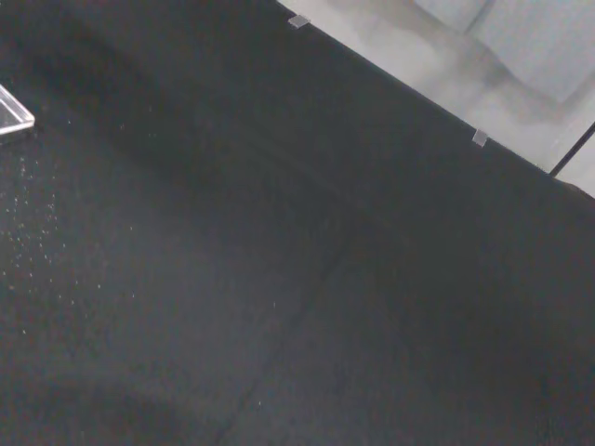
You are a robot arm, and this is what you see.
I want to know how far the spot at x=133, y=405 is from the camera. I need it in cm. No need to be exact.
It's about 32 cm away.

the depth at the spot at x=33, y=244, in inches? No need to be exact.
Somewhere near 14 in.

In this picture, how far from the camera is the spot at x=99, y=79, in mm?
Approximately 504 mm.

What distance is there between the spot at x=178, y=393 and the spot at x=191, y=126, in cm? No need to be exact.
Somewhere around 26 cm.

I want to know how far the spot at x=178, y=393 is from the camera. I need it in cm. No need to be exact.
33 cm from the camera.

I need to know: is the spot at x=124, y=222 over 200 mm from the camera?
Yes

